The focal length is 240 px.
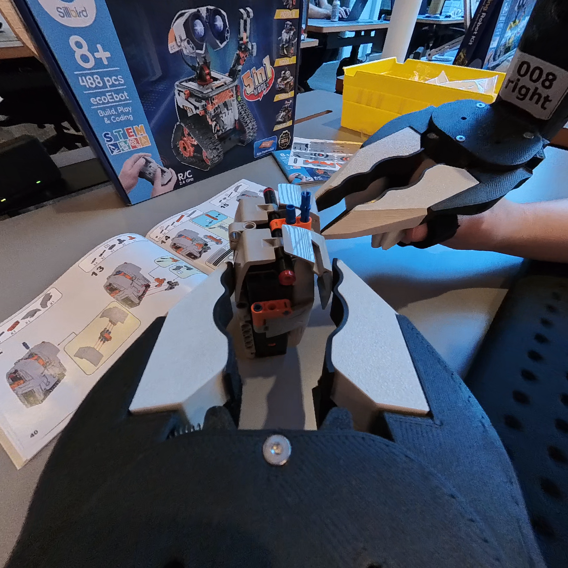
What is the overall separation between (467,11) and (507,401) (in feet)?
4.313

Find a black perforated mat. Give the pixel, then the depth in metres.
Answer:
[528,369], 0.176 metres

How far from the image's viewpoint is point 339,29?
1.967 meters

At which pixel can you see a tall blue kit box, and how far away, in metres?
(153,92), 0.275 metres

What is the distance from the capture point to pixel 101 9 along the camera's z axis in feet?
0.706

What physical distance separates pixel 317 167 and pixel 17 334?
43.0cm

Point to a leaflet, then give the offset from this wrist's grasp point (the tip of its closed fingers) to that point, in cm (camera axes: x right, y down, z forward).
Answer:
[316,159], offset (6.0, -21.1, 28.1)

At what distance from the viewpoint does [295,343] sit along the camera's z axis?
18.1 centimetres

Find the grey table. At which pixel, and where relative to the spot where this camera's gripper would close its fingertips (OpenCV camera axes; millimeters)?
(430, 292), offset (152, 23, 94)

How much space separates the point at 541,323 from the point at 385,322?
0.703ft

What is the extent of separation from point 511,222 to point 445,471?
260 millimetres

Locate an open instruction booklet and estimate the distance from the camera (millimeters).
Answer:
(92, 307), 214 millimeters

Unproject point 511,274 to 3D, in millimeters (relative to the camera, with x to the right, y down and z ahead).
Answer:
(253, -11, 266)

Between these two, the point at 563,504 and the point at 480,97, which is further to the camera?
the point at 480,97

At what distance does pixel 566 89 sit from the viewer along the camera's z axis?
0.134 meters

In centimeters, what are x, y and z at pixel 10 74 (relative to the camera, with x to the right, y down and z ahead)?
(-115.4, -88.4, 100.6)

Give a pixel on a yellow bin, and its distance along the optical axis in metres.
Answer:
(399, 92), 0.438 metres

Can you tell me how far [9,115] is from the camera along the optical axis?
147.0 cm

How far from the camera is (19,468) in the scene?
14.9 cm

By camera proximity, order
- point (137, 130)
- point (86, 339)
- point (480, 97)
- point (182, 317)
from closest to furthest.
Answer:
1. point (182, 317)
2. point (86, 339)
3. point (137, 130)
4. point (480, 97)

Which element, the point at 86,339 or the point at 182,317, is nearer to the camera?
the point at 182,317

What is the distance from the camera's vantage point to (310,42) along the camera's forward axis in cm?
181.3

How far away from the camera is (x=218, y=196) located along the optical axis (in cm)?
35.2
